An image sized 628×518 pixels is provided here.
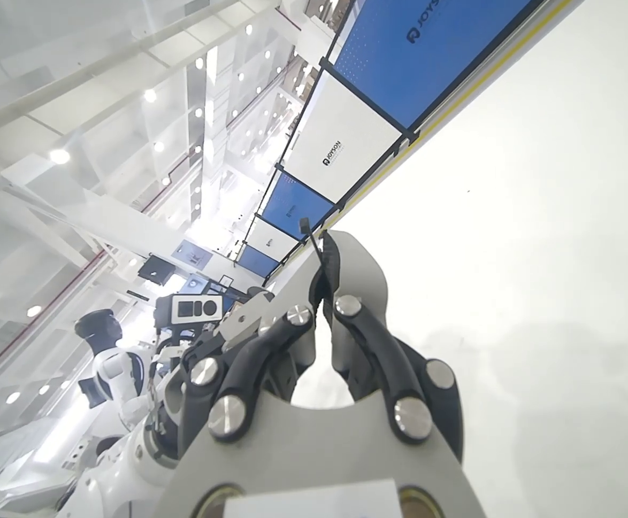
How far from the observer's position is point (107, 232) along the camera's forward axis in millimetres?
4729

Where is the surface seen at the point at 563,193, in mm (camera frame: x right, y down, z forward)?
(190, -50, 169)

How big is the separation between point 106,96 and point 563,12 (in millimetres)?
6285

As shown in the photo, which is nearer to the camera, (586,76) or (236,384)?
(236,384)

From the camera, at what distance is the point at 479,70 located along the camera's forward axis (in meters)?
1.628

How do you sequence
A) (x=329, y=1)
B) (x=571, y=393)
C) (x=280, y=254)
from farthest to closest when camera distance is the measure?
(x=329, y=1) > (x=280, y=254) > (x=571, y=393)

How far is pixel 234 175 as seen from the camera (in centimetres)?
706.4

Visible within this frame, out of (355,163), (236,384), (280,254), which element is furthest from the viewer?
(280,254)

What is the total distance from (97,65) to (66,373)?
6.549 meters

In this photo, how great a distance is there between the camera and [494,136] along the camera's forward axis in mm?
272

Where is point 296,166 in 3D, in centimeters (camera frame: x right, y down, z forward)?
(-18.3, -113.9, 290.2)

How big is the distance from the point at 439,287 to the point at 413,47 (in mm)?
2233

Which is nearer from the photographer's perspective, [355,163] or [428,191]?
[428,191]

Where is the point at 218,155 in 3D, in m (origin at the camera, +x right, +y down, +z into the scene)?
(-2.639, -2.987, 6.877)

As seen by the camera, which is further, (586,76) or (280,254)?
(280,254)

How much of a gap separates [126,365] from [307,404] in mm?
1494

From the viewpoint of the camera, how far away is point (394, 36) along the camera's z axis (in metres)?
1.666

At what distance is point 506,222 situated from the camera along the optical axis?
0.202m

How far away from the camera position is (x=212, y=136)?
6.638m

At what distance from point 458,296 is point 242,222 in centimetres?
718.3

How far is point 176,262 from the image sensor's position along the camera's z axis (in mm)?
5118

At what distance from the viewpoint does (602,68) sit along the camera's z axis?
0.185 metres

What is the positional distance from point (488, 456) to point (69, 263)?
25.035ft
